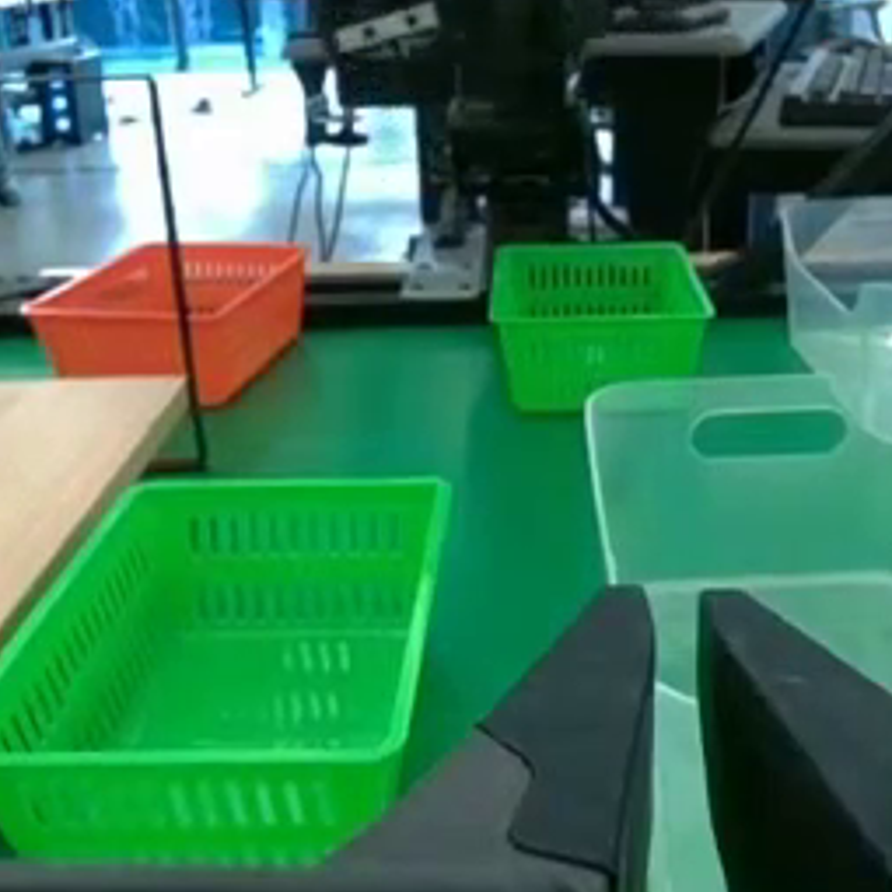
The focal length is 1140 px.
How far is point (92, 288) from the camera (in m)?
0.65
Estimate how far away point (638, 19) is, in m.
1.08
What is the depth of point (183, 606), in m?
0.40
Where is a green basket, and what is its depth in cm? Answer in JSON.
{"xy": [575, 337], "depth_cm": 55.9}
